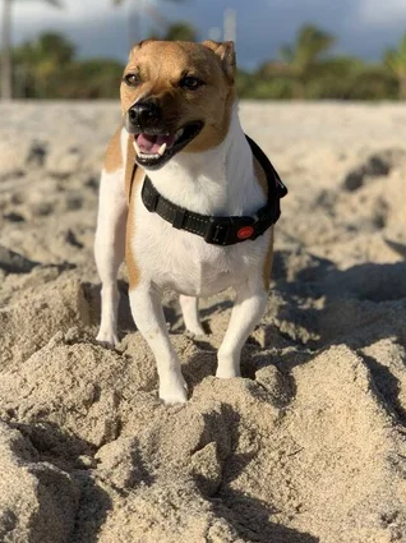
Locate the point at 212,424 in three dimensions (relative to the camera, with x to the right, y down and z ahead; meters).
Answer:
(0.03, 0.50, 2.53)

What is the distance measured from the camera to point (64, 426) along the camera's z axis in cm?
253

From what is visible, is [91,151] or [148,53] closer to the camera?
[148,53]

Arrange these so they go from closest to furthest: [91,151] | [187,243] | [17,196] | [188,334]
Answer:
[187,243], [188,334], [17,196], [91,151]

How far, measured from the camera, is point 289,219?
5.81 m

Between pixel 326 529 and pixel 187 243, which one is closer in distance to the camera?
pixel 326 529

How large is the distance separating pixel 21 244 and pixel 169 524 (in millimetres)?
2888

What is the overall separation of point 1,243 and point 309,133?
612 cm

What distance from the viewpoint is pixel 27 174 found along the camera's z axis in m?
6.81

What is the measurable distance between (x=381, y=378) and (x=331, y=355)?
20 centimetres

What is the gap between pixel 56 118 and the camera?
10.6 m

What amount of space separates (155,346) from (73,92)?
4097 cm

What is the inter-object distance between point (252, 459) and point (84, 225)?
2.88 metres

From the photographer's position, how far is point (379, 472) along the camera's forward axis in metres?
2.34

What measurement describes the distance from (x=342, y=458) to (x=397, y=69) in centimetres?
3961

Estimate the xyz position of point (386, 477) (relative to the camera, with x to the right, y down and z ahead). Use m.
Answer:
(0.54, 0.61, 2.30)

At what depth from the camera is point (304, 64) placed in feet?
136

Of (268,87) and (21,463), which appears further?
(268,87)

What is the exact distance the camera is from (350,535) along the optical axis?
6.80 feet

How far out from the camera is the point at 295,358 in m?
3.04

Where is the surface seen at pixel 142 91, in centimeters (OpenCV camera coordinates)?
(-21, -63, 270)

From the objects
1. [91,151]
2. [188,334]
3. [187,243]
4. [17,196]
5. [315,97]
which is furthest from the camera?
[315,97]

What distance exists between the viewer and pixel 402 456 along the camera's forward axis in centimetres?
240
